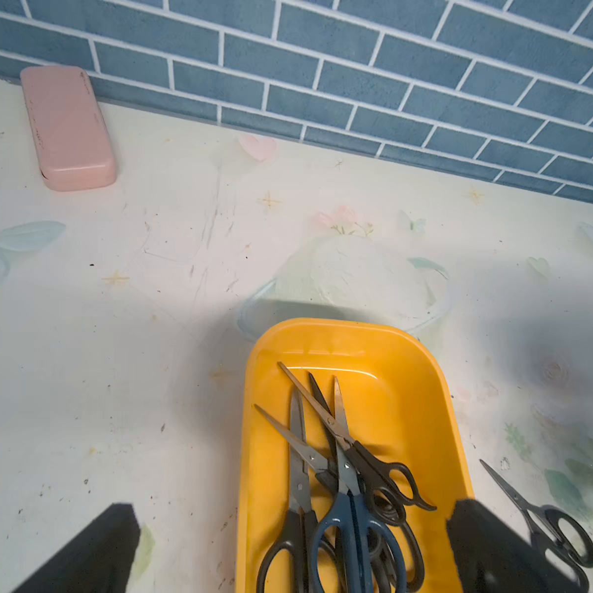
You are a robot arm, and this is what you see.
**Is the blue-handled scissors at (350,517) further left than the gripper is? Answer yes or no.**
no

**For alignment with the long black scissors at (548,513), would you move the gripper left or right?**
right

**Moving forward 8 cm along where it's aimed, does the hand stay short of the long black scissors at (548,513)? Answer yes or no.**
yes

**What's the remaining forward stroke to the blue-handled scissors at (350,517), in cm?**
8.9 cm

